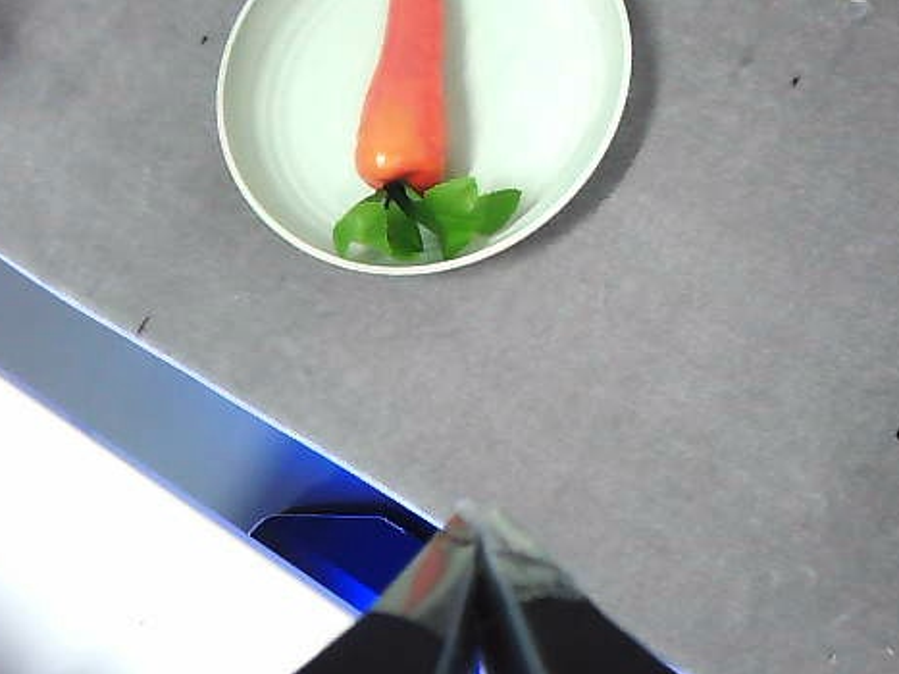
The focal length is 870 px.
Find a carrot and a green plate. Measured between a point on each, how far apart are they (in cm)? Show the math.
Carrot: pixel (403, 70), depth ≈ 39.9 cm
Green plate: pixel (524, 81), depth ≈ 42.0 cm
Difference across the image ≈ 5.7 cm
Depth difference = 42.0 - 39.9 = 2.1 cm
Total distance = sqrt(difference across the image^2 + depth difference^2) = sqrt(5.7^2 + 2.1^2) = 6.1 cm
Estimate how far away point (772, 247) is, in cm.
37.8
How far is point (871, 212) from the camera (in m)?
0.37
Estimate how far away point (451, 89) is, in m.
0.43
